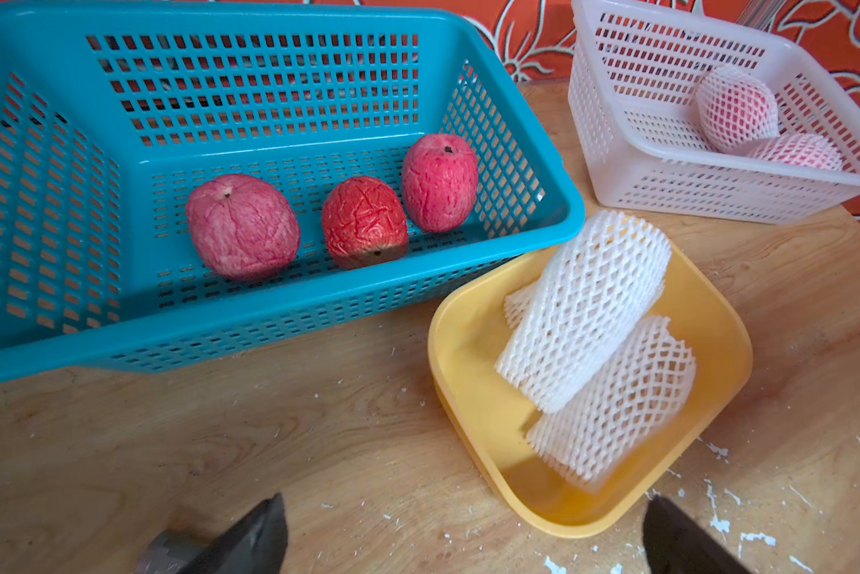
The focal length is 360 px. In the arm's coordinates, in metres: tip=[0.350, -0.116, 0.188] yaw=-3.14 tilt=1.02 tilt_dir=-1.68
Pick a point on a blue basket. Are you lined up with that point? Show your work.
Blue basket: pixel (107, 103)
Going straight down, the gripper lands at: (418, 532)
Gap right in the picture ≈ -0.264 m
Gap up in the picture ≈ 0.268 m
Picture right, in the arm's axes = (cos(yaw), sin(yaw)) = (cos(-3.14), sin(-3.14)) = (-1.000, -0.002)
Picture up, in the arm's axes = (-sin(yaw), cos(yaw)) = (0.002, -1.000)
Move = gap right × picture right + gap up × picture up = -0.264 × (-1.000, -0.002) + 0.268 × (0.002, -1.000) = (0.265, -0.267) m
Goal = tip + move = (0.350, -0.116) + (0.265, -0.267) = (0.615, -0.383) m
Length of the move = √(0.265² + (-0.267)²) = 0.376 m
Lined up (within 0.02 m)? 0.376 ≥ 0.02, so no
